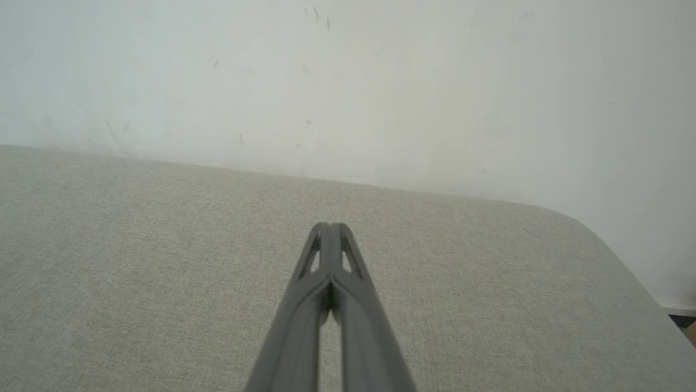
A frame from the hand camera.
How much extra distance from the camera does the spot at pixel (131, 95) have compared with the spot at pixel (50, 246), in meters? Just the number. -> 0.249
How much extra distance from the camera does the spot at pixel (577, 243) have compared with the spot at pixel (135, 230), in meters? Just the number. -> 0.098
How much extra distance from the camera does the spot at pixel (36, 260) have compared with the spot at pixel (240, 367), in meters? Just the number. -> 0.045
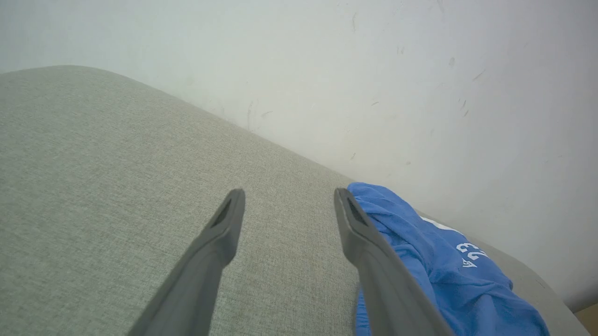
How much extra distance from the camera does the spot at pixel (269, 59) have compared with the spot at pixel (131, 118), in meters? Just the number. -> 0.182
